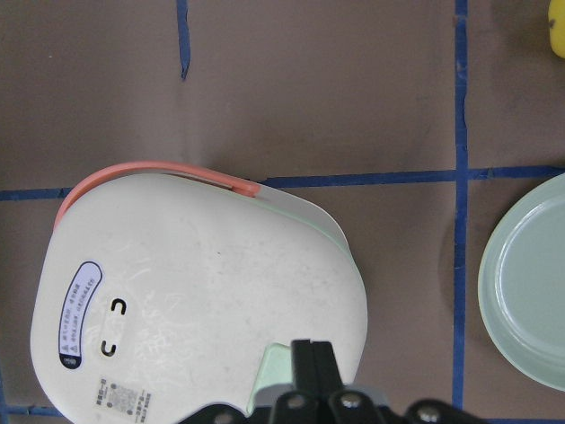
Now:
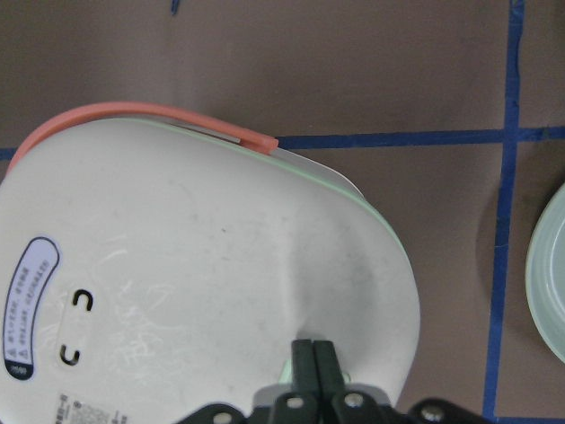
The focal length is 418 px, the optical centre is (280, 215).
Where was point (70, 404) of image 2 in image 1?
[108, 386]
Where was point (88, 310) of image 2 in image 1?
[122, 314]
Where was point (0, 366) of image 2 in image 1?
[56, 359]
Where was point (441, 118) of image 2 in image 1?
[403, 161]
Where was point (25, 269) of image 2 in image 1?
[77, 285]
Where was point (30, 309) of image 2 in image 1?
[79, 314]
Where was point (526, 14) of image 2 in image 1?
[469, 78]
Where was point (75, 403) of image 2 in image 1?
[112, 385]
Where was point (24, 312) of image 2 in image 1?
[75, 317]
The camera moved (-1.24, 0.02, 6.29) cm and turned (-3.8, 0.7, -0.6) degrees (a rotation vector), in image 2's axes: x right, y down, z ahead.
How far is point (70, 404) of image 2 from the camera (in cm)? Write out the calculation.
Match in image 1: (108, 386)
Lens distortion: small
With the camera's turn undone = (108, 386) rotated by (3.8, -0.7, 0.6) degrees = (105, 353)
Shift in y = 353 - 404 = -51 px
Pixels from centre = 353 - 215 = 138 px
Depth = (focal length * move down - pixels from centre * move ahead) / shift = (418 * 0.02 - 138 * 6.29) / (-51) = (8.36 - 868.02) / (-51) = -859.66 / (-51) = 16.9 cm
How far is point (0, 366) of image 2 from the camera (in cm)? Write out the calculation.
Match in image 1: (56, 359)
Lens distortion: small
With the camera's turn undone = (56, 359) rotated by (3.8, -0.7, 0.6) degrees = (53, 327)
Shift in x = 53 - 0 = 53 px
Pixels from centre = 53 - 280 = -227 px
Depth = (focal length * move right - pixels from centre * move ahead) / shift = (418 * (-1.24) - (-227) * 6.29) / 53 = (-518.32 - (-1427.83)) / 53 = 909.51 / 53 = 17.2 cm
